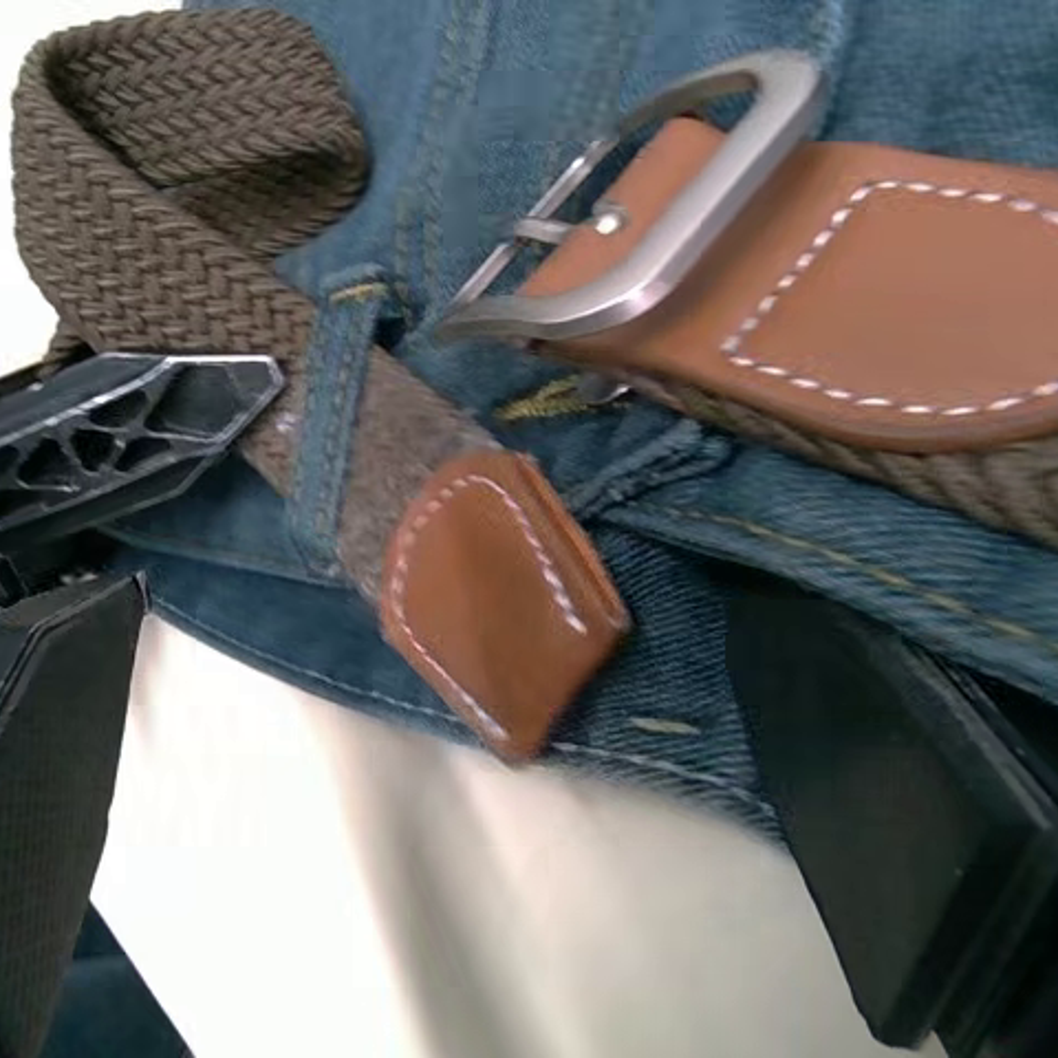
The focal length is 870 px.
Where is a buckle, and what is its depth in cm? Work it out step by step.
Position in the image: (787, 78)
Edge pixels: (514, 339), (790, 51)
Size in the image = sqrt((790 - 514)^2 + (339 - 51)^2) = 399 px
Physical size: about 4.1 cm
Distance = focal length * physical size / size in the image = 870 * 4.1 / 399 = 8.9 cm
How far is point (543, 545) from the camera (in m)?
0.098
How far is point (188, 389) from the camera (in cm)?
14.5
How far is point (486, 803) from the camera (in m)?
0.125
